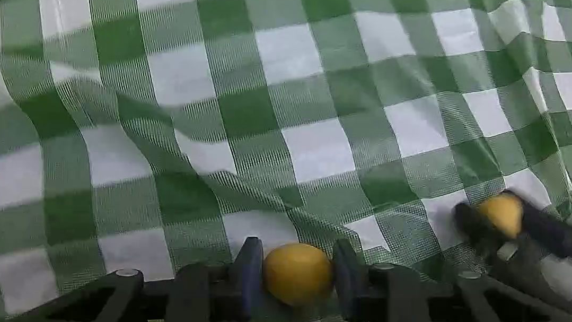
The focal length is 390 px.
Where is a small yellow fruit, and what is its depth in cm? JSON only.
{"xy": [297, 270], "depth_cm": 13.0}
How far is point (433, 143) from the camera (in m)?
0.212
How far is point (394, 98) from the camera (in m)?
0.216
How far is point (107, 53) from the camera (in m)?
0.184
